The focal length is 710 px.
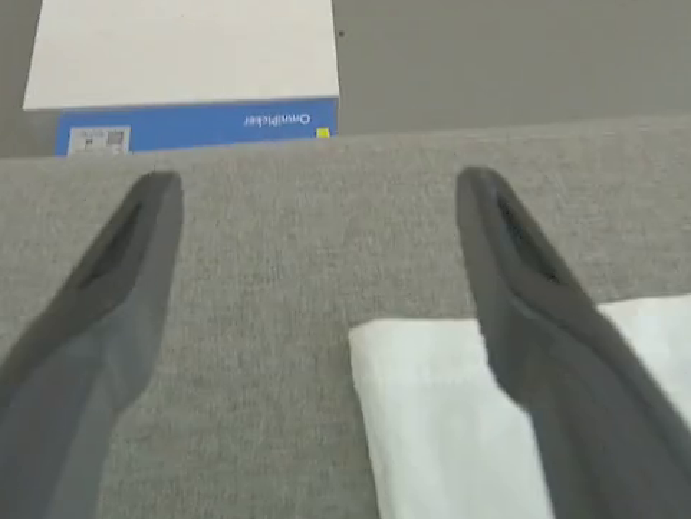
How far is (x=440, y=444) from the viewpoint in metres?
0.18

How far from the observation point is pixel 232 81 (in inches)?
19.28

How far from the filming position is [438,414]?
0.618ft

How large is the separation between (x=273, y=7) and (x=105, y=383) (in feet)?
1.56

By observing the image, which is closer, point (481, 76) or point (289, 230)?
point (289, 230)

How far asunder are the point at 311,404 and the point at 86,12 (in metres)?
0.43

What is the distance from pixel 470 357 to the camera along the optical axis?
0.638 feet

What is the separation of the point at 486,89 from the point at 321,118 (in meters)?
0.25

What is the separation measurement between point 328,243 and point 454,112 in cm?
48.1

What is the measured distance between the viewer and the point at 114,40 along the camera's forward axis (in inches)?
19.56

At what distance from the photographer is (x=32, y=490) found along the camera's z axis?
69mm

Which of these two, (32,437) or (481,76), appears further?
(481,76)

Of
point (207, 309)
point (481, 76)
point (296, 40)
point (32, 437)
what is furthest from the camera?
point (481, 76)

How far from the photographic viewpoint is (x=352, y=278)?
208mm

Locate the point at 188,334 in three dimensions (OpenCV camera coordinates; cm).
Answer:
(-4.4, 2.0, 19.9)

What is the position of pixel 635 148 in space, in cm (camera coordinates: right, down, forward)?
(9.5, -3.7, 23.6)

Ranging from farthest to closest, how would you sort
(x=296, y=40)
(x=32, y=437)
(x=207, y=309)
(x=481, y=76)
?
(x=481, y=76), (x=296, y=40), (x=207, y=309), (x=32, y=437)

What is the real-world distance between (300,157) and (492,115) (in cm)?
46.7

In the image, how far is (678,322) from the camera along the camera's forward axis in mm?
203

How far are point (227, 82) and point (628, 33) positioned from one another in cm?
43.5

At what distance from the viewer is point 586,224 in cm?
21.9

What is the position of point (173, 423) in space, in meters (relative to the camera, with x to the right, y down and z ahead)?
(-0.045, 0.042, 0.188)
